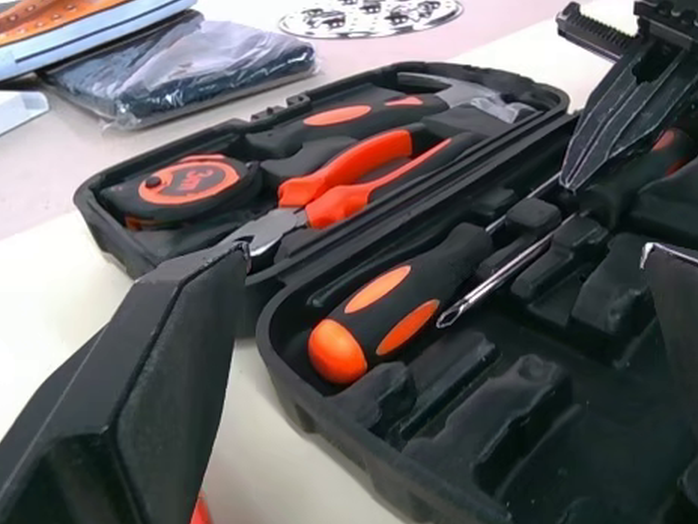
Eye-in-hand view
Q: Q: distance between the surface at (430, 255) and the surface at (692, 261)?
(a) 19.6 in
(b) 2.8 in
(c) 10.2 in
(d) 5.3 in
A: d
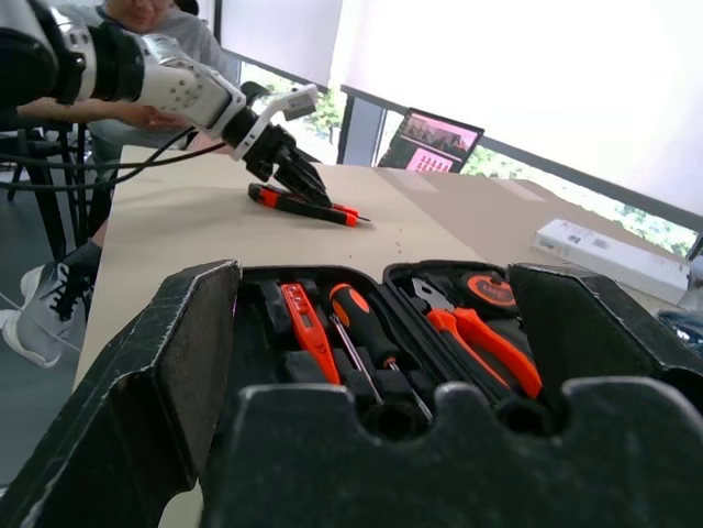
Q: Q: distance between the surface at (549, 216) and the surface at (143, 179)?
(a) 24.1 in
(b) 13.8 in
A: a
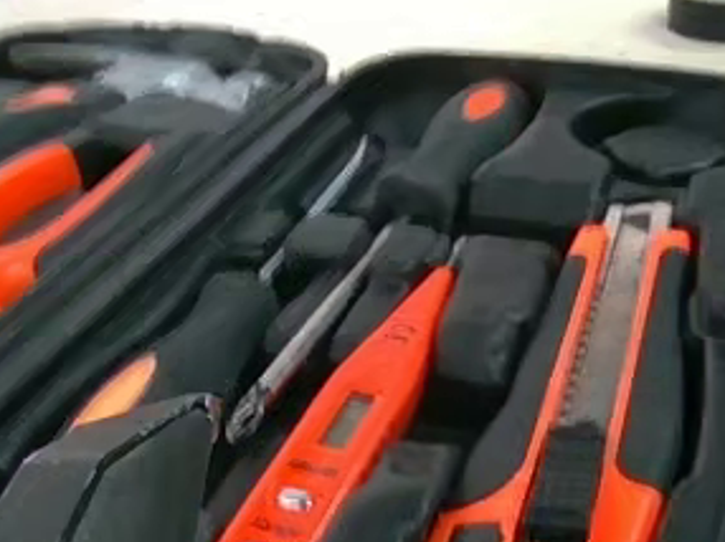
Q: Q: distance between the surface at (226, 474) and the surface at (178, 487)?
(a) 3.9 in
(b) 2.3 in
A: a
